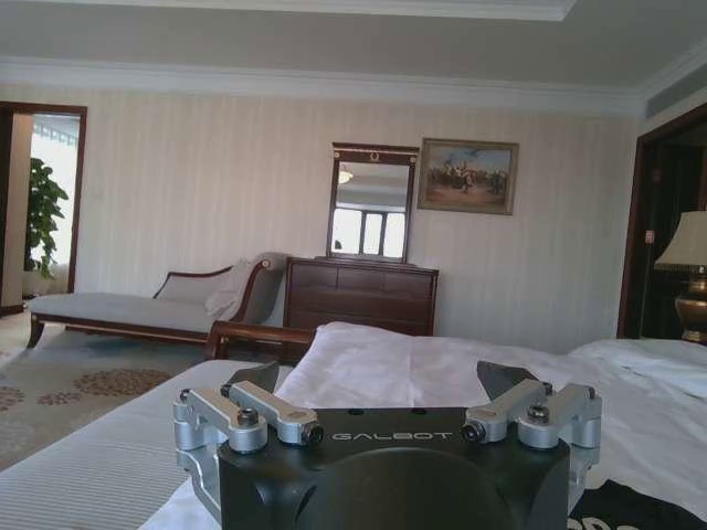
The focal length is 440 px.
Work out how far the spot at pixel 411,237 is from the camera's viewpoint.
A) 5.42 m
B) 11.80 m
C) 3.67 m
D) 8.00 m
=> C
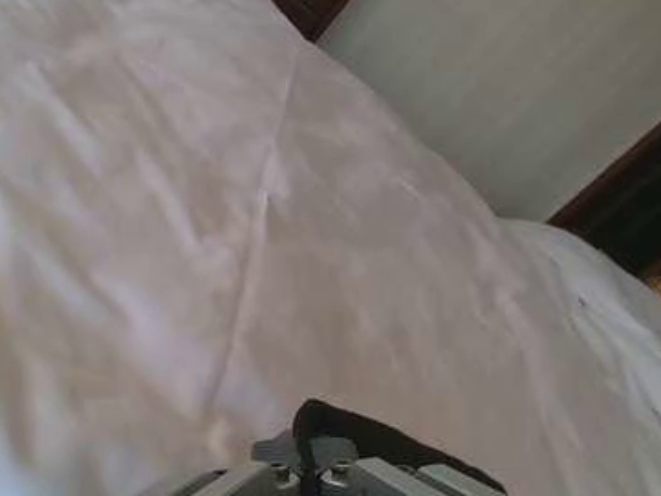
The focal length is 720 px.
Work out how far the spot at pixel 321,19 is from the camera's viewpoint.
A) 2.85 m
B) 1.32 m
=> A
